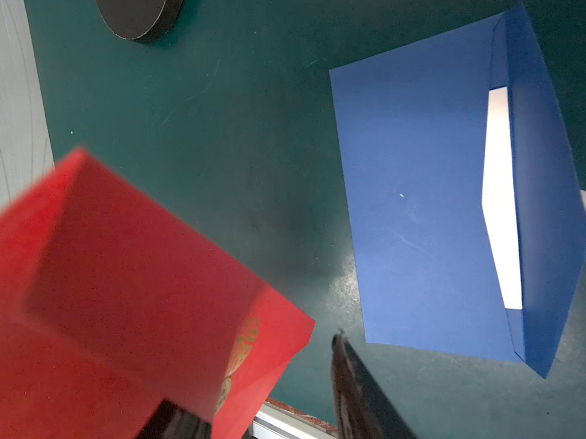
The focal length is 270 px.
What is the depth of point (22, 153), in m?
0.404
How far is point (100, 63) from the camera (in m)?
0.340
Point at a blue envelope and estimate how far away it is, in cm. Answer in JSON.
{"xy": [419, 196], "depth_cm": 20.2}
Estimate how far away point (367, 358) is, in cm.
24.4
